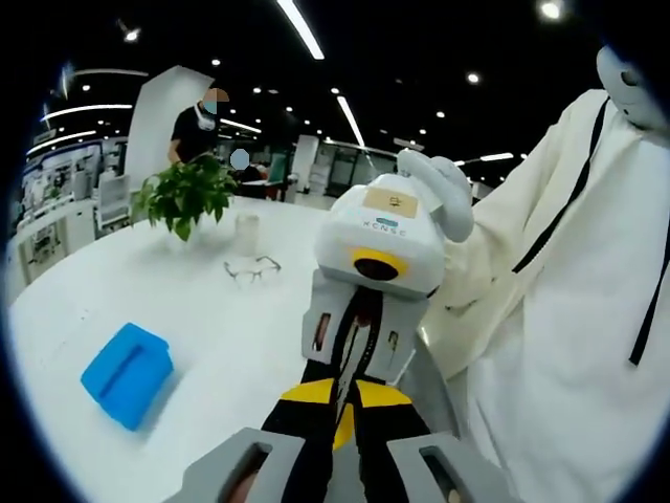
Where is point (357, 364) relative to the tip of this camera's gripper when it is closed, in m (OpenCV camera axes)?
(0.002, 0.004, 0.026)

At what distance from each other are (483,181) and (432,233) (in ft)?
22.89

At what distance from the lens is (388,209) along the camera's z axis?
99 millimetres

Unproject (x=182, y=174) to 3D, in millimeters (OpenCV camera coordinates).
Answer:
(-518, -307, 495)

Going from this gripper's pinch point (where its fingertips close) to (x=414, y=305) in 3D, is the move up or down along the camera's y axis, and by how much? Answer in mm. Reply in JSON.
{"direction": "up", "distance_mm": 37}

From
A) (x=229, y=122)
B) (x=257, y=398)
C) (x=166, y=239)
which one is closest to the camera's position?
(x=257, y=398)

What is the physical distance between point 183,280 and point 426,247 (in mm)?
625

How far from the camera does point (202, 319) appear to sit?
1.280 feet

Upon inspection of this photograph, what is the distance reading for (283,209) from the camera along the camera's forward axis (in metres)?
1.45

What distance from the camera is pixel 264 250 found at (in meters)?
0.77

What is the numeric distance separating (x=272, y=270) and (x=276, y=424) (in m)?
0.62

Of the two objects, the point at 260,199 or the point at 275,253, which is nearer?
the point at 275,253

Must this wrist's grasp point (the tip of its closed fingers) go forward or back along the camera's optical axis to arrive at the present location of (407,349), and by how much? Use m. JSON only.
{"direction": "forward", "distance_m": 0.023}

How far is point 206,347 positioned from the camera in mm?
332

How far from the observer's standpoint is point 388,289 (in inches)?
5.51

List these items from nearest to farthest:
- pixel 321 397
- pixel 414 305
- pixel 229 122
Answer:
pixel 321 397 < pixel 414 305 < pixel 229 122

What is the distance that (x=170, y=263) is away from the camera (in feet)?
1.75

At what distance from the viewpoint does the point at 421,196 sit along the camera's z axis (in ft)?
0.34

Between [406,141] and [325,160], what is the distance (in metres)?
2.30

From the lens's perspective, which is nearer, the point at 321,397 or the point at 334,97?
the point at 321,397

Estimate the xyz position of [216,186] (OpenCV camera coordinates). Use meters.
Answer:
(-0.423, -0.277, 0.576)

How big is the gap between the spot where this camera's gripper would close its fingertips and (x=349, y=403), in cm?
3.5

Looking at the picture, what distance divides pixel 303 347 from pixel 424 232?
4.21 inches

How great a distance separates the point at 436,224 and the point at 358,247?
0.04 m

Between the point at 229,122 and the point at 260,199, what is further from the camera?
the point at 229,122

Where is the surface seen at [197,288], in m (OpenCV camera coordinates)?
(-0.389, 0.040, 0.472)

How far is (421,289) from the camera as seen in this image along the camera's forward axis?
12.3cm
